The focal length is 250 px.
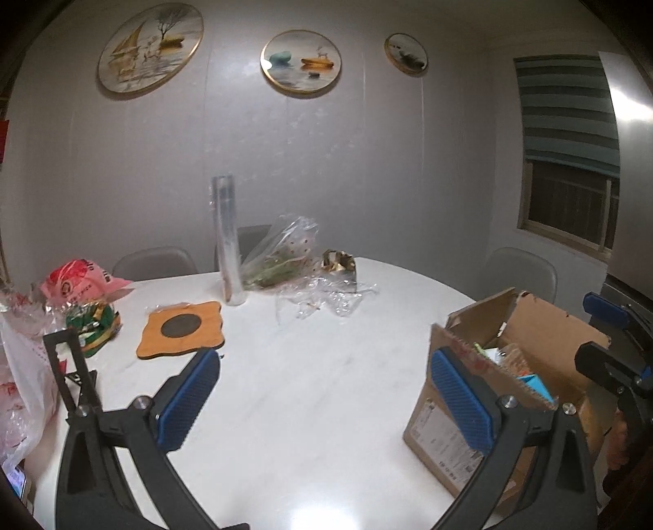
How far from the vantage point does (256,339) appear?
0.454 m

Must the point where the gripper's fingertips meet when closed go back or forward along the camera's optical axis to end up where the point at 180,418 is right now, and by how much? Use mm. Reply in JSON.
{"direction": "back", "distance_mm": 64}

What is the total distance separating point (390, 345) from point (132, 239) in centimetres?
121.7

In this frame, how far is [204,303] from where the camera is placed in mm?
556

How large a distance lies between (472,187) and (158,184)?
195.3cm

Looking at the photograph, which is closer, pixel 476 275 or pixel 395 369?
pixel 395 369

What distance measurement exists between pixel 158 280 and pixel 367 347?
686mm

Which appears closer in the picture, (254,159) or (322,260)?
(322,260)

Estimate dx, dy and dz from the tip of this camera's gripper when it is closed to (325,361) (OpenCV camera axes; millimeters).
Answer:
(1, 109, 270)

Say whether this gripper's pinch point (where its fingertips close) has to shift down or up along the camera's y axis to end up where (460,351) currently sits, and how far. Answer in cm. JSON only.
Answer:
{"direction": "down", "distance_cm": 1.9}

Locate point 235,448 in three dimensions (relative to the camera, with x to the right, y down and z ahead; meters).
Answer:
(-0.110, 0.210, 0.236)

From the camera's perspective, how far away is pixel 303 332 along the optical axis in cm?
48.0

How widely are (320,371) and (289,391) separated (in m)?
0.063

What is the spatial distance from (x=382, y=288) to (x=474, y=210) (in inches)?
56.17

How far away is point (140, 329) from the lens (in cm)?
44.1

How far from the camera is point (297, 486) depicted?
7.74 inches

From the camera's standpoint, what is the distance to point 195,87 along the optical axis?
2.598 feet

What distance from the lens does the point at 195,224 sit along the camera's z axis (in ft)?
3.458

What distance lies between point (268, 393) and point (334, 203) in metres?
1.075

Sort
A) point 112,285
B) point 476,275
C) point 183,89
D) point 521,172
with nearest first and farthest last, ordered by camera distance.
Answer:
1. point 112,285
2. point 183,89
3. point 521,172
4. point 476,275

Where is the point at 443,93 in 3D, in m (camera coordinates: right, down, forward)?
(0.766, -1.186, 1.164)

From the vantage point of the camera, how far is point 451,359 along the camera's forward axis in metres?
0.092

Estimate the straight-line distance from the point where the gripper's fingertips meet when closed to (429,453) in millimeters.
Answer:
206

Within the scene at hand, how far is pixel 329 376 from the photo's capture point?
0.368 m

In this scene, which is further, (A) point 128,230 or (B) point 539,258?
(A) point 128,230

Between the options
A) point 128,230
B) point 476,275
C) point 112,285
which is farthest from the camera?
point 476,275

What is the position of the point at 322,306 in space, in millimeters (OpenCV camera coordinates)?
(-6, 72, 574)
